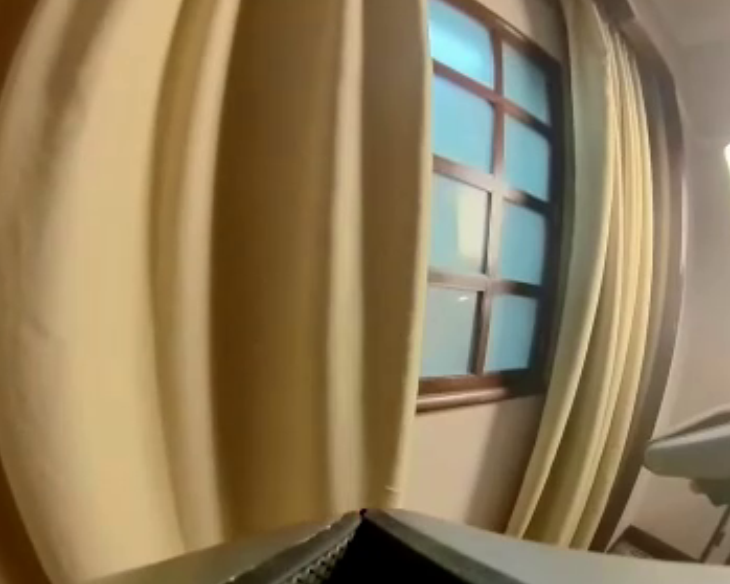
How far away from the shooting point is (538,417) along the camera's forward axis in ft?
3.148

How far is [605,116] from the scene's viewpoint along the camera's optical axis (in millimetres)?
765

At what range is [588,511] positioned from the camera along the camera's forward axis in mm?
902

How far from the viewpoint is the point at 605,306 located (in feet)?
2.606

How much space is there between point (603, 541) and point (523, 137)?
1.621m

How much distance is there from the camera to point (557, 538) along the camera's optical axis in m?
0.799

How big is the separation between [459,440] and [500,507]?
0.446 metres

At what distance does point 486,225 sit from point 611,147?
1.516 ft

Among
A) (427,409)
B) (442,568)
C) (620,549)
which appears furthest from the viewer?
(620,549)

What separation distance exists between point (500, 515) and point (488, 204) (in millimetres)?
1070

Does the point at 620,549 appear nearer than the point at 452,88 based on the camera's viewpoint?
No

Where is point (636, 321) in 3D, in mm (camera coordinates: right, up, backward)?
(925, -62, -885)

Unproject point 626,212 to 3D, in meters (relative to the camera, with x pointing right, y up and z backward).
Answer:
(0.793, 0.276, -0.820)

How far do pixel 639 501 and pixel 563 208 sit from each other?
1.490 meters

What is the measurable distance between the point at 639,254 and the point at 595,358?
39.2 centimetres

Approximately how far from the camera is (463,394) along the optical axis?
30.88 inches

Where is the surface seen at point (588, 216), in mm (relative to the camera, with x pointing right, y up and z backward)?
(619, 232, -788)

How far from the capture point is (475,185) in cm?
79.2

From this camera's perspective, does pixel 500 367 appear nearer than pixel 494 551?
No

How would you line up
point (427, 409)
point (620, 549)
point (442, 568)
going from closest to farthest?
point (442, 568) → point (427, 409) → point (620, 549)

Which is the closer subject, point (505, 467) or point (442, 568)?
point (442, 568)

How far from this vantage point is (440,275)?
74.9cm

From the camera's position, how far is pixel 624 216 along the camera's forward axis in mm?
817
